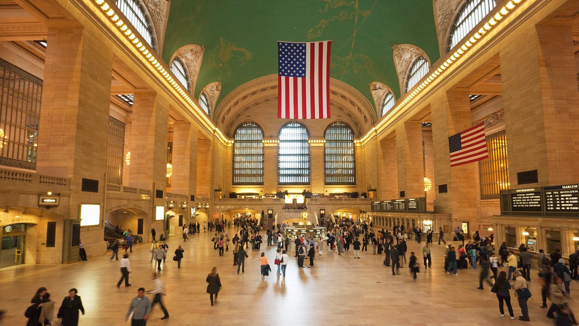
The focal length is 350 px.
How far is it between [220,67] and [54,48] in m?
18.2

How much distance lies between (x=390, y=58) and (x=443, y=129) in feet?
30.9

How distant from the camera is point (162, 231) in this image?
932 inches

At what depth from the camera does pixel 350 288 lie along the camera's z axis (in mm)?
9523

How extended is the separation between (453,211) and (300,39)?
59.0ft

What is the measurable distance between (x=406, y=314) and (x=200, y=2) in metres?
22.5

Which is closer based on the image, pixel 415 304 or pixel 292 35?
pixel 415 304

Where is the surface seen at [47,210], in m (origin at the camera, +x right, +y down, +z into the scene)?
(-8.96, 1.76, 12.79)

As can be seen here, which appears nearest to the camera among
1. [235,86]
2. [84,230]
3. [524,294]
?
[524,294]

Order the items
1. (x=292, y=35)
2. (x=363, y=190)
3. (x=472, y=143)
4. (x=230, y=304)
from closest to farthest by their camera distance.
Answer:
(x=230, y=304) → (x=472, y=143) → (x=292, y=35) → (x=363, y=190)

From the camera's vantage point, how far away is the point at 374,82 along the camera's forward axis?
35.8m

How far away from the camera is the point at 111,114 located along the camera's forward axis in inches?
1185

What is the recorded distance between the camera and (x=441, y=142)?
23.6 m

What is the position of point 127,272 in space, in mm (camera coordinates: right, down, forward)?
(-4470, 3001, 9516)

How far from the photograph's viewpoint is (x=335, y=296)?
28.5 feet

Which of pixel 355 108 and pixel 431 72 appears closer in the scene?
pixel 431 72

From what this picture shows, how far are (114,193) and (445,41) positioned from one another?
22.2 meters

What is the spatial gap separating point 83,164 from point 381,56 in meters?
24.6

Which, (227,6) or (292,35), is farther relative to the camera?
(292,35)

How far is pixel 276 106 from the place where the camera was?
46.8m

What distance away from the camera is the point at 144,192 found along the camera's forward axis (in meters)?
21.5

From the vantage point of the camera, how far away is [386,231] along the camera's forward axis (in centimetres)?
2958

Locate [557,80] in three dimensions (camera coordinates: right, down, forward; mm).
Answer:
(11220, -3445, 14492)
